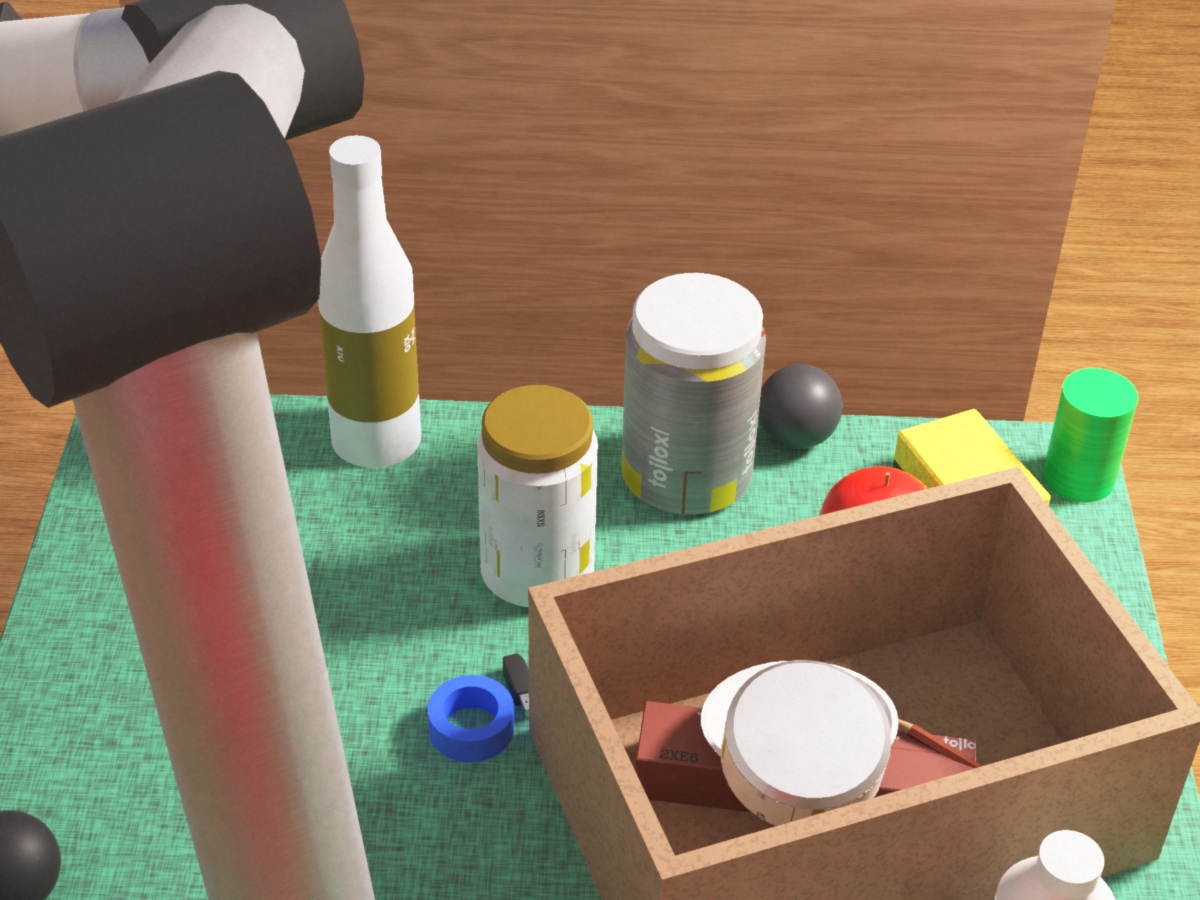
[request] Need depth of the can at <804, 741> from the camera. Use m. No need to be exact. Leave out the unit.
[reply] 1.0
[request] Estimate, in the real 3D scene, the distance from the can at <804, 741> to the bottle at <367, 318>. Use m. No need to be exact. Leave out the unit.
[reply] 0.4
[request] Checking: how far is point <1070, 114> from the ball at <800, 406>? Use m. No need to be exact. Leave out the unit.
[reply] 0.4
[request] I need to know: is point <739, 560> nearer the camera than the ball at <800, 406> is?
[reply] yes
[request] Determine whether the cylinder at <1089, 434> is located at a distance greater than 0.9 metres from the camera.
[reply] yes
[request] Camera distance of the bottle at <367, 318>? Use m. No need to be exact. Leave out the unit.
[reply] 1.2
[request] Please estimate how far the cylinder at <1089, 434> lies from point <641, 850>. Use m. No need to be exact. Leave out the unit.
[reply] 0.5
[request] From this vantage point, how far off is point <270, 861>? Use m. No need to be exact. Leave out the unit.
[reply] 0.7
